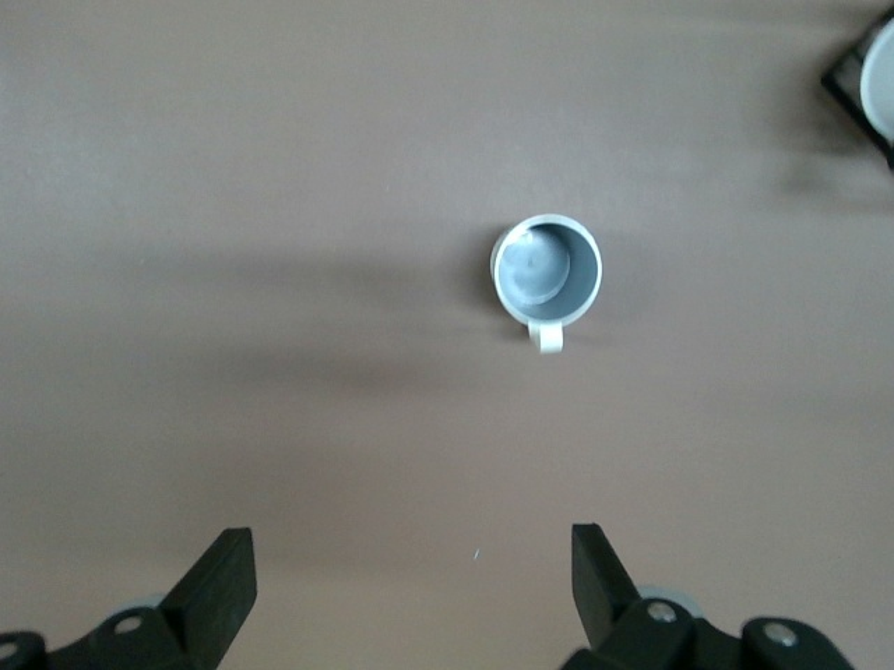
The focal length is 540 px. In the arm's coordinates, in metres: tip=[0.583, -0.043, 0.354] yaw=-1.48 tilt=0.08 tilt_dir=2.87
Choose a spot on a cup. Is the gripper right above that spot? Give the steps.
Cup: pixel (545, 258)
Where the gripper would land: (446, 329)
Offset right in the picture: about 0.090 m
Offset up in the picture: about 0.065 m
Picture right, in the arm's axes = (cos(yaw), sin(yaw)) = (cos(-1.48), sin(-1.48)) = (0.091, -0.996)
Picture up, in the arm's axes = (-sin(yaw), cos(yaw)) = (0.996, 0.091)
Move = offset right * picture right + offset up * picture up = 0.090 * (0.091, -0.996) + 0.065 * (0.996, 0.091) = (0.073, -0.084) m
Target = tip + move = (0.583, -0.043) + (0.073, -0.084) = (0.656, -0.127) m
Length of the move = sqrt(0.073^2 + (-0.084)^2) = 0.111 m
Lined up (within 0.02 m)? 0.111 >= 0.02, so no
